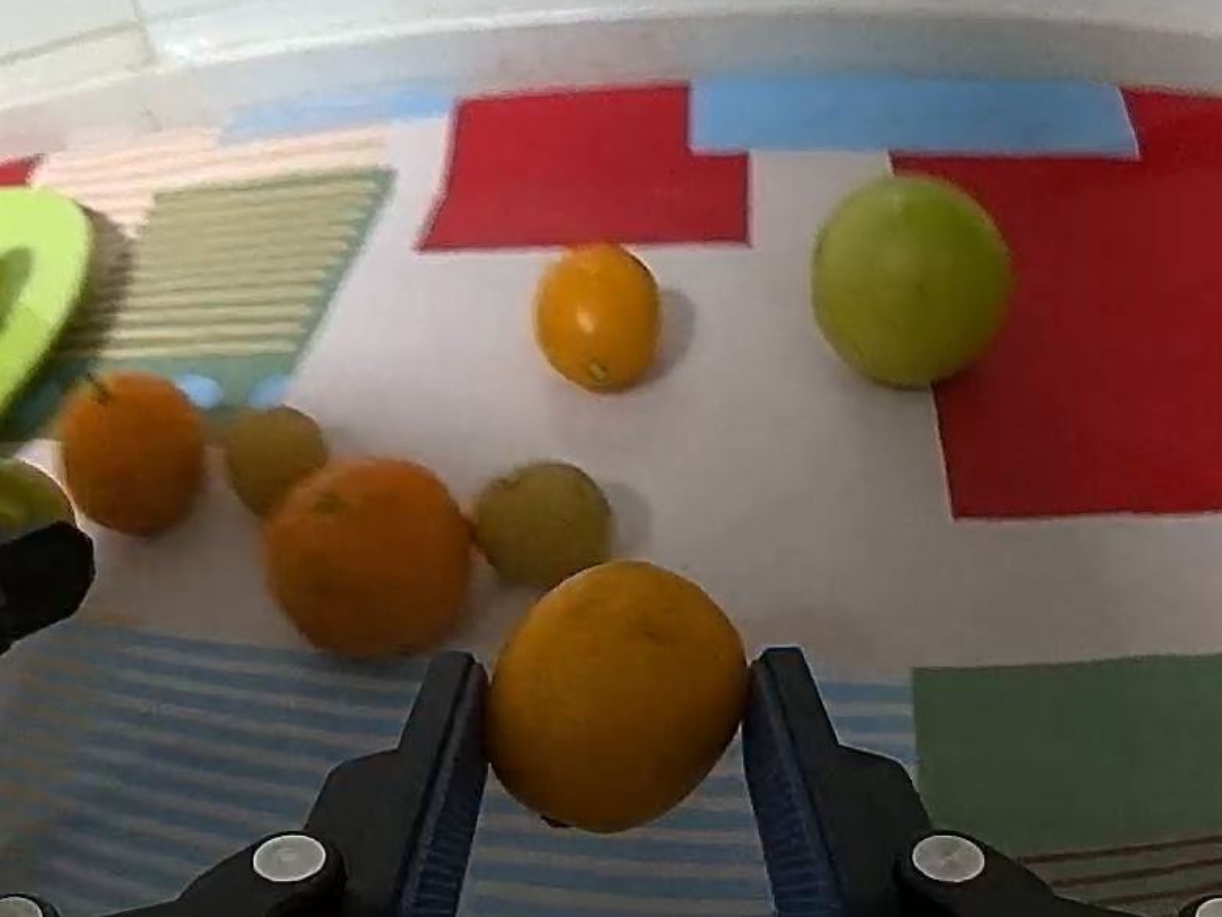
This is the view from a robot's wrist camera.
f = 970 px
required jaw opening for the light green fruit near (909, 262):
47 millimetres
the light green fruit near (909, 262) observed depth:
207 millimetres
